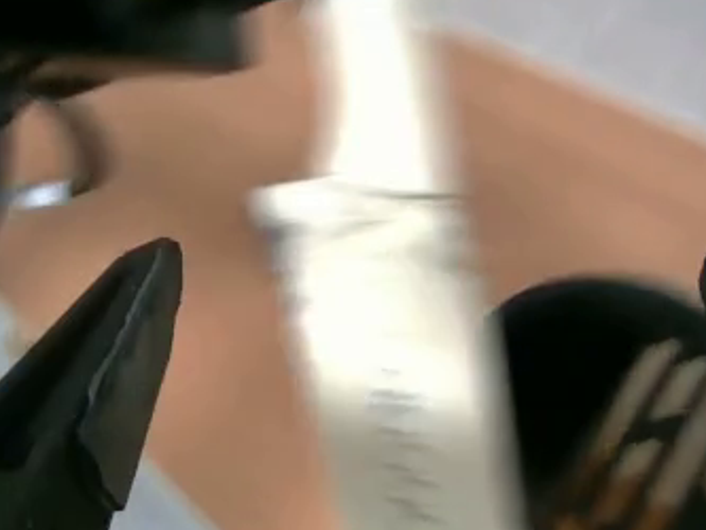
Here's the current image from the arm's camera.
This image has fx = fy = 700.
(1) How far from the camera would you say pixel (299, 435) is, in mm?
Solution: 513 millimeters.
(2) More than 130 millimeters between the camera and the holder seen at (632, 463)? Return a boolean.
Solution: True
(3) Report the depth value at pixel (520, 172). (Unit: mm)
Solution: 720 millimeters.
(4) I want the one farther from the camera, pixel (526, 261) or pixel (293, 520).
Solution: Pixel (526, 261).
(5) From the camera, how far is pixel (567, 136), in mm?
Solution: 742 millimeters.
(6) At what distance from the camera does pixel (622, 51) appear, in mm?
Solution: 686 millimeters.
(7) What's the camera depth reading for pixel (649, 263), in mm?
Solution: 613 millimeters.
